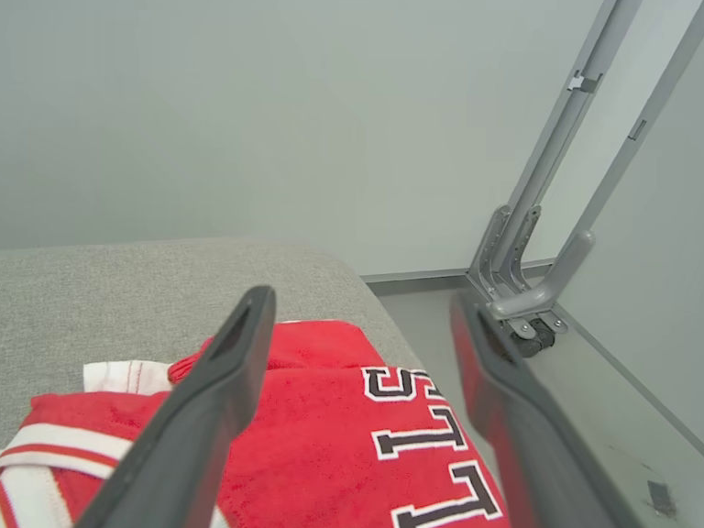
Of the point at (435, 301) and the point at (32, 30), the one with the larger depth is the point at (435, 301).
Along the camera's viewing axis, the point at (120, 487) is 6.1 cm out.
The point at (660, 216) lies at roughly 79.3 cm from the camera.
